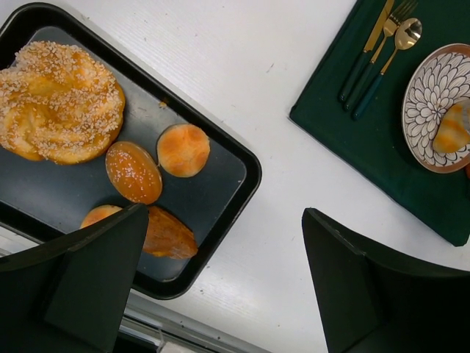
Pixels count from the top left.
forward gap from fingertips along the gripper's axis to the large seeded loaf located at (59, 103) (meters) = 0.17
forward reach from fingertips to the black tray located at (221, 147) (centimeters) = 21
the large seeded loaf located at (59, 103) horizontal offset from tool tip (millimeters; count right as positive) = -179
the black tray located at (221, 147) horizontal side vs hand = left
